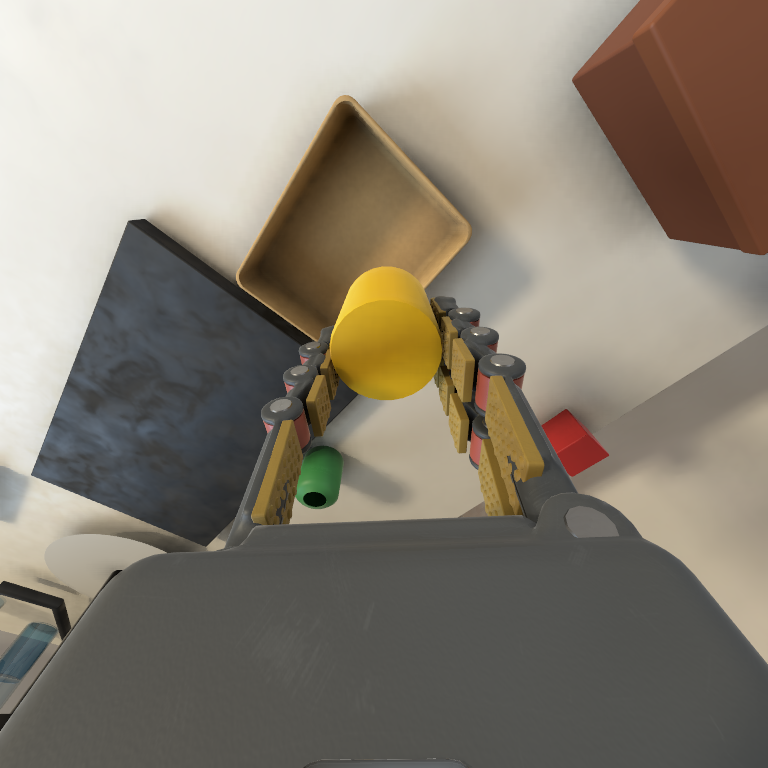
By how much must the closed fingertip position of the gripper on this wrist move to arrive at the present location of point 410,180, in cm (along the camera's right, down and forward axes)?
(2.0, -15.5, 9.5)

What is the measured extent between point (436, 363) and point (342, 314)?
4.7 centimetres

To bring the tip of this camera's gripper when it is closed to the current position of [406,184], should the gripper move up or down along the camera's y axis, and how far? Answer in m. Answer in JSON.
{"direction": "up", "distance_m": 0.153}

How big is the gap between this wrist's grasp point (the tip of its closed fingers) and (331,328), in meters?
0.035

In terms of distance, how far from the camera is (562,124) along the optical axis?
0.245 metres

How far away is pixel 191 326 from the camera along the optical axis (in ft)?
1.032

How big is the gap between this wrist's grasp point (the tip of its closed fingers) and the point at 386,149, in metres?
0.190

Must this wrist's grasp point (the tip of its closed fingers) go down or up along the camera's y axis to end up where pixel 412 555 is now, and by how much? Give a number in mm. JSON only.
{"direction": "down", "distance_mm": 44}

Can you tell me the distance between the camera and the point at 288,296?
0.311 m

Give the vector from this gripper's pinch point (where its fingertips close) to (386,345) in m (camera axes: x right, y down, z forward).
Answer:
(-0.001, 0.000, -0.030)

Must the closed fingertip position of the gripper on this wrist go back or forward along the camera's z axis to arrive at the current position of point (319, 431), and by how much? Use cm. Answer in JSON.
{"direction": "back", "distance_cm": 4.5}

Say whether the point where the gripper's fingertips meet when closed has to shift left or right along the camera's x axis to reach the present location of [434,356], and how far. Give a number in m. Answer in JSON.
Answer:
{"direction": "right", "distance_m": 0.021}

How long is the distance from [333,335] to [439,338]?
46 millimetres

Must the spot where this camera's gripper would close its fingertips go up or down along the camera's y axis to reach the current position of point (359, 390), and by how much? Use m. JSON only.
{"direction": "down", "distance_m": 0.021}

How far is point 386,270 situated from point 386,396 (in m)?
0.071

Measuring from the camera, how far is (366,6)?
0.214m

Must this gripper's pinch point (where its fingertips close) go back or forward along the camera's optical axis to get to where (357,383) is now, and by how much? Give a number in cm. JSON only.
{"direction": "back", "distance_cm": 2.0}

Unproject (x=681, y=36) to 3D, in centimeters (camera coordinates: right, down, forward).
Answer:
(14.0, -16.3, 14.6)

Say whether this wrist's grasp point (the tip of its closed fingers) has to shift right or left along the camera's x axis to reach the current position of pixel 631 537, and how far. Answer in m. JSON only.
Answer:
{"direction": "right", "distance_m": 0.037}

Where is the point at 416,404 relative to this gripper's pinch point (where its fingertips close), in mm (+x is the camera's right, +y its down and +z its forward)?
(38, 43, 221)
